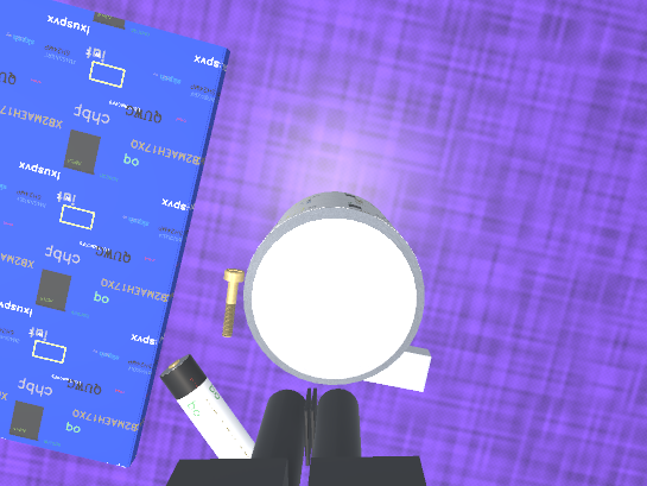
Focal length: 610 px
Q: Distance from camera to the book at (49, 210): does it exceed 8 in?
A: Yep
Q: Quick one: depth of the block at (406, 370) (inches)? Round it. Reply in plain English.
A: The range from the camera to the block at (406, 370) is 14 in.
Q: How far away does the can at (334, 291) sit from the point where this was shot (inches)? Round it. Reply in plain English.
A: The can at (334, 291) sits 10 in from the camera.
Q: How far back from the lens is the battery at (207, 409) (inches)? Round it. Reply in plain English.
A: The depth of the battery at (207, 409) is 14 in.
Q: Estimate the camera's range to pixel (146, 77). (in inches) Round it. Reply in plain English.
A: The distance from the camera to pixel (146, 77) is 13 in.
